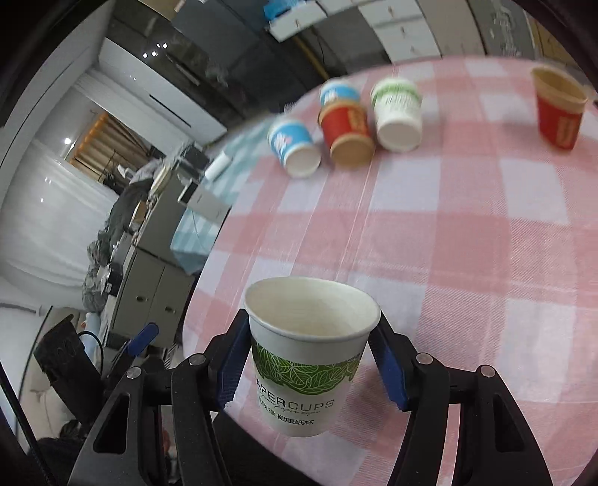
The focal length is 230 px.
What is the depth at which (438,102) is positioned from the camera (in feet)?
0.80

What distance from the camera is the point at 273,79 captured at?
143.9 centimetres

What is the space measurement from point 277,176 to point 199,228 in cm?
48.8

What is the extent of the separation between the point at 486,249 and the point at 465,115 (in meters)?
0.20

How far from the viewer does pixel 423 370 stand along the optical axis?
2.95 inches

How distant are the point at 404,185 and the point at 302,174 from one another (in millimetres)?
158

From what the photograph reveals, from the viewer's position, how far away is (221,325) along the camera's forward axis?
0.31 m

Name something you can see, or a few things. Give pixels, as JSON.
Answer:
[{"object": "green leaf band", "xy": [306, 378]}]

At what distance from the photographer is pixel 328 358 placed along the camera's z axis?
0.303 feet

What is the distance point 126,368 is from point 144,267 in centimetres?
91.9

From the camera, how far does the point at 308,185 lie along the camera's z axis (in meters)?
0.32

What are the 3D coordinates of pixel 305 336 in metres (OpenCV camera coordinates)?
(-0.001, 0.032, 0.089)

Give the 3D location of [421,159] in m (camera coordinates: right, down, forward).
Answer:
(0.132, -0.115, 0.226)

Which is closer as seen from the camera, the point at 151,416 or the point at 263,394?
the point at 151,416

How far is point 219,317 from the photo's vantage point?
1.034 feet

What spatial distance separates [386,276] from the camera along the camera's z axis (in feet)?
0.66

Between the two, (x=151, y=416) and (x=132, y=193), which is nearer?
(x=151, y=416)

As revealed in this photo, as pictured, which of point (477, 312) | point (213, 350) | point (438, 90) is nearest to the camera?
point (213, 350)
